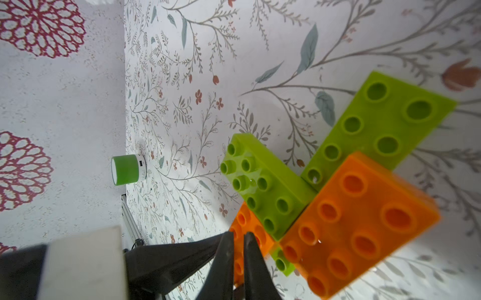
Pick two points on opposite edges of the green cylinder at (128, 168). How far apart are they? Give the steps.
True size ≈ 5.9 cm
Edge pixels: (127, 155), (130, 182)
Size in the image = √((130 - 127)² + (182 - 155)²) = 27 px
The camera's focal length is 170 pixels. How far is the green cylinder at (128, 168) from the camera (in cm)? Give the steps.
Depth = focal length × true size / size in the image = 170 × 5.9 / 27 = 37.1 cm
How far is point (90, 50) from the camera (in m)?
0.469
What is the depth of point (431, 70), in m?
0.078
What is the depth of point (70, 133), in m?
0.492
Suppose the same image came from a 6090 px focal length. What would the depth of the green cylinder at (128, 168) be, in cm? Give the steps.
Depth = focal length × true size / size in the image = 6090 × 5.9 / 27 = 1330.8 cm
